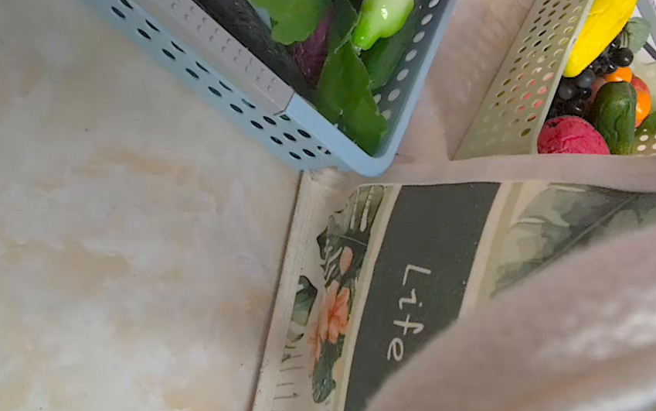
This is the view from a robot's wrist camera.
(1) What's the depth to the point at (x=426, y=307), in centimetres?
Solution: 23.9 cm, roughly.
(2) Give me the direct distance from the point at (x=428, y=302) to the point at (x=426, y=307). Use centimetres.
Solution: It's about 0.3 cm.
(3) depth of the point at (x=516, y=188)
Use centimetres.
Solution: 22.6 cm, roughly.
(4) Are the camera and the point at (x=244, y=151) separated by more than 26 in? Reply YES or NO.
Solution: NO.
